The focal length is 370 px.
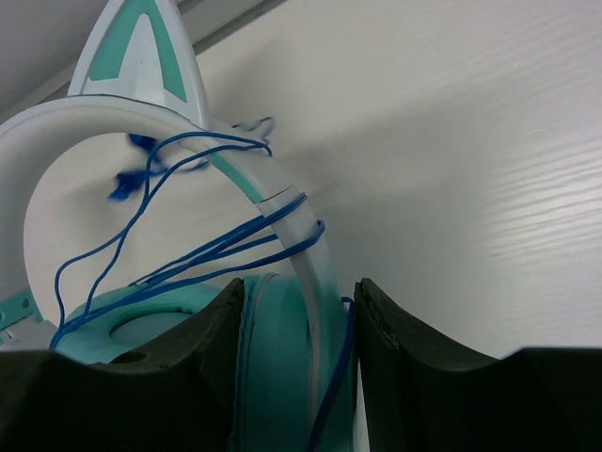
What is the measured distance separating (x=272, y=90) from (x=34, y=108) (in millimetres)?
114

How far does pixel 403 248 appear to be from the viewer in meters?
0.184

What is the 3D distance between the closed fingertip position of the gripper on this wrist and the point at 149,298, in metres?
0.066

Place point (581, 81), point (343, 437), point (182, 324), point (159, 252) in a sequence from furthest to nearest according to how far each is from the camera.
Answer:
point (159, 252), point (581, 81), point (343, 437), point (182, 324)

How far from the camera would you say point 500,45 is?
0.161 metres

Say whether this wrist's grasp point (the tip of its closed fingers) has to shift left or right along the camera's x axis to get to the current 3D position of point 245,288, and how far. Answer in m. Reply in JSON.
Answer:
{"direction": "left", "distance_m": 0.020}

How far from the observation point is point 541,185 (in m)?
0.159

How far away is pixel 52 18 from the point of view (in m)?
0.251

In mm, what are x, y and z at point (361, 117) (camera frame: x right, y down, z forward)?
(28, -56, 187)

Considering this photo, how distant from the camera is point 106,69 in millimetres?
120

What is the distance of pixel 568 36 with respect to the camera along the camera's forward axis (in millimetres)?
151

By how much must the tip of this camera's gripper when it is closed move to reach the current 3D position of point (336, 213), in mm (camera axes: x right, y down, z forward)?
(18, -31, 48)

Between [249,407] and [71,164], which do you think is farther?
[71,164]

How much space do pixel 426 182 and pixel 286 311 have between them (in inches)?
3.78

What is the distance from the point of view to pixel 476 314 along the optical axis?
175 millimetres

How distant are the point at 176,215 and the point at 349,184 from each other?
0.382 feet

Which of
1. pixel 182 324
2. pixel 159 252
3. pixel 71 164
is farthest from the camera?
pixel 71 164

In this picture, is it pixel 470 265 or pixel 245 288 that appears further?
pixel 470 265

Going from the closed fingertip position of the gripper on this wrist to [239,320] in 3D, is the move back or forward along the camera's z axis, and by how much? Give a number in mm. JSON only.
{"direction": "back", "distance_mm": 30}

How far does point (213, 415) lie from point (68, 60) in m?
0.318

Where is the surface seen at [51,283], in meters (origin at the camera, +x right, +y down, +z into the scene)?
(-0.205, 0.044, 0.294)

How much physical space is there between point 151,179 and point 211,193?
0.157 feet

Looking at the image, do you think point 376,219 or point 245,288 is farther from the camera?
point 376,219

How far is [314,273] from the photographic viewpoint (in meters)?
0.121

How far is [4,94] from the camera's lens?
31.2 cm

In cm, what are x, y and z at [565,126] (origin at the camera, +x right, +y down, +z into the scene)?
(11.0, -4.3, 15.4)

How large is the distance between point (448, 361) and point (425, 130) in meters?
0.133
